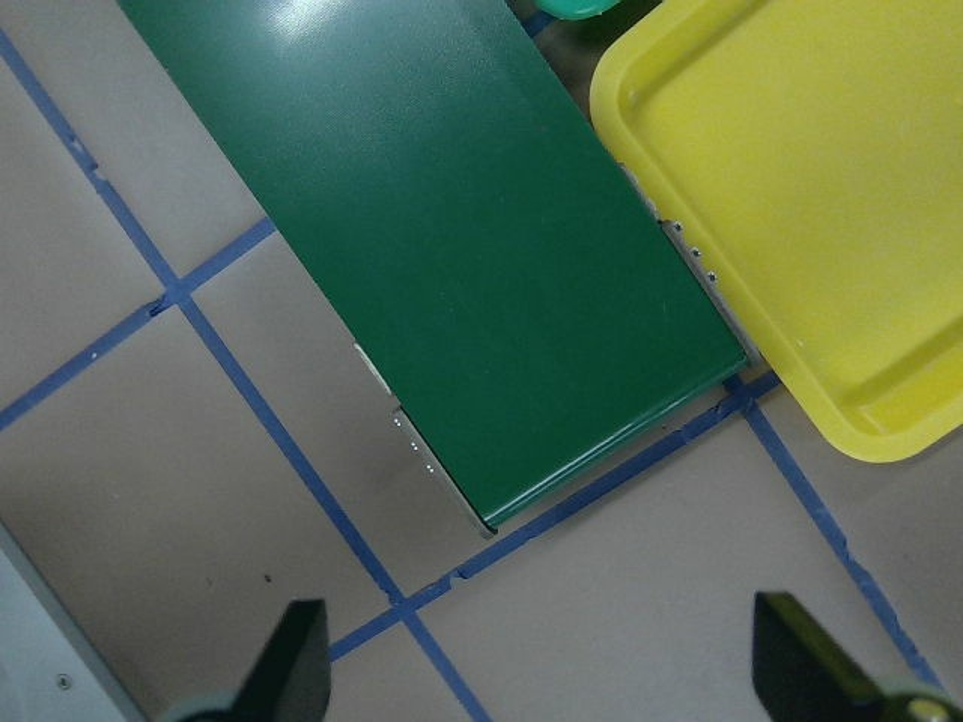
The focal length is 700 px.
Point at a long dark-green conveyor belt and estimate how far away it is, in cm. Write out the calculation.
Pixel: (416, 151)
Edge pixels: (307, 270), (564, 91)
Span in the image = √((564 − 307)² + (270 − 91)²) = 313 px
Real span ≈ 14.7 cm
Depth = focal length × real span ÷ span in the image = 700 × 14.7 ÷ 313 = 32.9 cm
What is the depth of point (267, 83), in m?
0.331
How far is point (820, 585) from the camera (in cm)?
40.5
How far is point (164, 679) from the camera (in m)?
0.452
